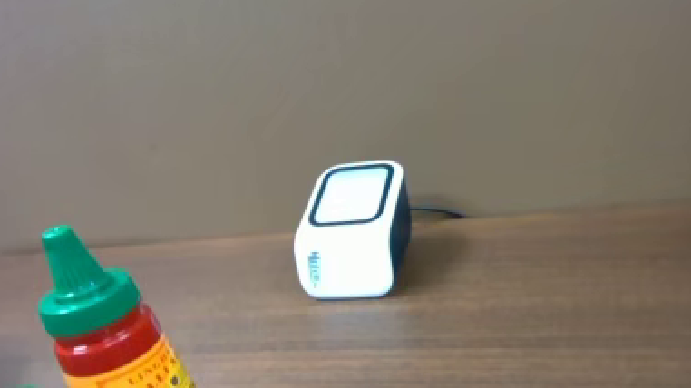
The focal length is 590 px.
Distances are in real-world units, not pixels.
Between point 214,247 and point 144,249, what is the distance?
10.4 centimetres

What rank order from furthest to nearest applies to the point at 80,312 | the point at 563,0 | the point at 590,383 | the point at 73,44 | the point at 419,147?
the point at 73,44
the point at 419,147
the point at 563,0
the point at 590,383
the point at 80,312

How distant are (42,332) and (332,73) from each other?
1.250 feet

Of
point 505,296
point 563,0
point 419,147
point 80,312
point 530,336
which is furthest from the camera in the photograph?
point 419,147

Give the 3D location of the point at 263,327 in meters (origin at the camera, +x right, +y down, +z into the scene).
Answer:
(-0.068, 0.115, 0.516)

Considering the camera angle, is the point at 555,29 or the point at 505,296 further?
the point at 555,29

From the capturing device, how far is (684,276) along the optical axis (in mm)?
430

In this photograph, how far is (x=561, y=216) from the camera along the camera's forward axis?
58.1 centimetres

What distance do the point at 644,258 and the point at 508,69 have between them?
0.22 meters

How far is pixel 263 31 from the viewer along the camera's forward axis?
2.033ft

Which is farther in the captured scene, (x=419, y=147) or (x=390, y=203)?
(x=419, y=147)

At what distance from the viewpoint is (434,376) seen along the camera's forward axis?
0.40 m

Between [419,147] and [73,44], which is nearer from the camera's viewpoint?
[419,147]

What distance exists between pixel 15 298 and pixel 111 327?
0.51 metres

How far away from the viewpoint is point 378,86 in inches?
23.79

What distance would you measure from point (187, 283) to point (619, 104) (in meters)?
0.47

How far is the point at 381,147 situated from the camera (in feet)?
2.07

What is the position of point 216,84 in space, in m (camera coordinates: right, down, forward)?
(-0.133, -0.115, 0.660)

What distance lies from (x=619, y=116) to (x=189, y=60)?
17.49 inches

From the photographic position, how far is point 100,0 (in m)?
0.66

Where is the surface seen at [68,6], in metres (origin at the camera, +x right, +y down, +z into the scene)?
(-0.286, -0.195, 0.677)

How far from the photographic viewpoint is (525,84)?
1.826 feet

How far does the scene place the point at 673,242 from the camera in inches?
19.03
